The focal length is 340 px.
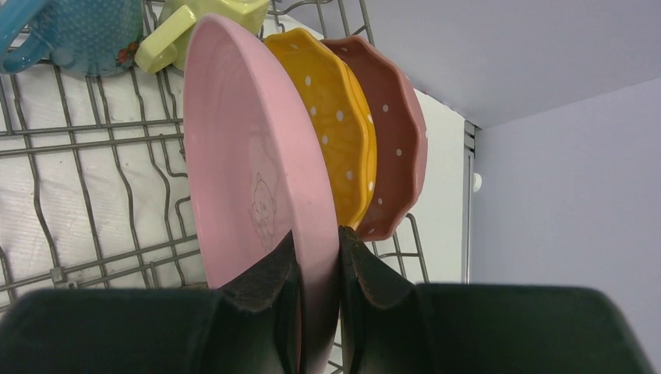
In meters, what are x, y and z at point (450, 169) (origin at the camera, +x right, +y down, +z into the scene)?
(0.216, -0.030, 0.594)

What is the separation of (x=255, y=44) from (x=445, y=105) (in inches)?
21.74

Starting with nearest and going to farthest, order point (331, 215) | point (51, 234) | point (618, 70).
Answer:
point (331, 215) → point (51, 234) → point (618, 70)

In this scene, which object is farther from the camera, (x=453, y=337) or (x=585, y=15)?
(x=585, y=15)

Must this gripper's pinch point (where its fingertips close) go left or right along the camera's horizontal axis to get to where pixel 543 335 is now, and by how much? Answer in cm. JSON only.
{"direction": "right", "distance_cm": 2.3}

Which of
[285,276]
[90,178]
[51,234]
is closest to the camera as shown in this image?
[285,276]

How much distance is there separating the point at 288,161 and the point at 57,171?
0.917ft

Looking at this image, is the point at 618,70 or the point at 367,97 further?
the point at 618,70

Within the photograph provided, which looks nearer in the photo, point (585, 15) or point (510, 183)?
point (585, 15)

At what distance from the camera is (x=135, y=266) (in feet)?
0.991

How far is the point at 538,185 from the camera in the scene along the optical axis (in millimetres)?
576

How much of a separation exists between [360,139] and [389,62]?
0.256 ft

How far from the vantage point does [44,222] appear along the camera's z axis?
248mm

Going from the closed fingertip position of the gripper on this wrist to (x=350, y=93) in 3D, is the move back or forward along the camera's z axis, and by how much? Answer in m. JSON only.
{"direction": "forward", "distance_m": 0.071}

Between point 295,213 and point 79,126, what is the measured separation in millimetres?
283

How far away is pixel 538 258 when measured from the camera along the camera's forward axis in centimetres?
54.8

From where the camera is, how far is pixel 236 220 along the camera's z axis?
236mm

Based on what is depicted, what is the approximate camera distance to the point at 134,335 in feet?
0.100

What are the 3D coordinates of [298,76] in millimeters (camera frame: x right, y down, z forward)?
(-25, -93, 287)

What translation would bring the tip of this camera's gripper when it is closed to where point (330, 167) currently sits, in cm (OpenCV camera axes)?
(0.5, -3.3, 12.3)

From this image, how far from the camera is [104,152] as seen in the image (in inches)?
11.85

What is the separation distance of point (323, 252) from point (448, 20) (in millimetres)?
421

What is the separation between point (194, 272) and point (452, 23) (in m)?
0.422

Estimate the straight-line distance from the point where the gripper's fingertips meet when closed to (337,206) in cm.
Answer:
11.5

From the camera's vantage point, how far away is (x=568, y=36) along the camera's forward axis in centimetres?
42.3

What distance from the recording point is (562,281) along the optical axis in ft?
1.682

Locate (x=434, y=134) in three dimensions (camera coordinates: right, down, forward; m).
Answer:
(0.182, -0.089, 0.580)
